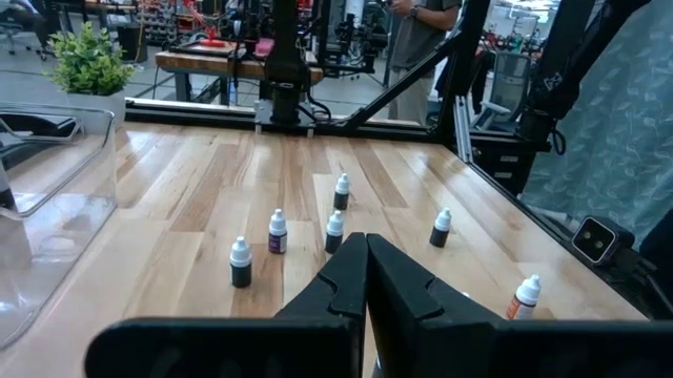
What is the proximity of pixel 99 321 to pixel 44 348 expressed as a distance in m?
0.033

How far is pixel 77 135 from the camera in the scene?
0.557 meters

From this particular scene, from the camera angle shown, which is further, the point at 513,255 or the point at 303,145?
the point at 303,145

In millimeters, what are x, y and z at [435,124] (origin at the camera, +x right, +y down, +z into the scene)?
(218, -155, 769)

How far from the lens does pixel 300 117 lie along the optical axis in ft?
2.430

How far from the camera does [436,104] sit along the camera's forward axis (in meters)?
0.838

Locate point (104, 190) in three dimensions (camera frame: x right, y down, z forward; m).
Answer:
(-0.264, -0.002, 0.380)

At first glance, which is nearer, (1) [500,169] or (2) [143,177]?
(2) [143,177]

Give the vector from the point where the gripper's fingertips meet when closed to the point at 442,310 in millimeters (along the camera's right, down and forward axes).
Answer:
(8, 2, -48)

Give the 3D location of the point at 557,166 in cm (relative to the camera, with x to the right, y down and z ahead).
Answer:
(129.3, -15.6, 199.8)

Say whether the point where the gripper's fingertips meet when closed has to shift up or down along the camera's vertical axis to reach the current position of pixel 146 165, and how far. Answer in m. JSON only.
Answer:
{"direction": "up", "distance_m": 0.060}

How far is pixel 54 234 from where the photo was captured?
29.3cm

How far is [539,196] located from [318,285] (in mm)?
2517

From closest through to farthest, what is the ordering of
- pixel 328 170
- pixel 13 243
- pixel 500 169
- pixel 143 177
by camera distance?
pixel 13 243 < pixel 143 177 < pixel 328 170 < pixel 500 169

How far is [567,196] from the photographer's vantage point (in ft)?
6.488

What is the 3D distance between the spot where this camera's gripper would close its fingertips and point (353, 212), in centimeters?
34.9

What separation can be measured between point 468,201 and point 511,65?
8.641ft

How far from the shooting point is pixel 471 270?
1.238 ft

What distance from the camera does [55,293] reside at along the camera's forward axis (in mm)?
281

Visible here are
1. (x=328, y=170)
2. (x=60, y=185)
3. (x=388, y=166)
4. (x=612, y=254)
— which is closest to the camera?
(x=60, y=185)

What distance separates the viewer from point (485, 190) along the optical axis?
0.574 meters

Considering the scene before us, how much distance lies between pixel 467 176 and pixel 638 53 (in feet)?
5.223

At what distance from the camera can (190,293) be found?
0.298m

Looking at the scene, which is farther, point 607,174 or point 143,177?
point 607,174

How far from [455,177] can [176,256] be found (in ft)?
1.542

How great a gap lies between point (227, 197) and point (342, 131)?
0.351 m

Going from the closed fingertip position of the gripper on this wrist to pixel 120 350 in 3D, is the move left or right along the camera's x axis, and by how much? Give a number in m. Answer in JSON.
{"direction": "left", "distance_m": 0.033}
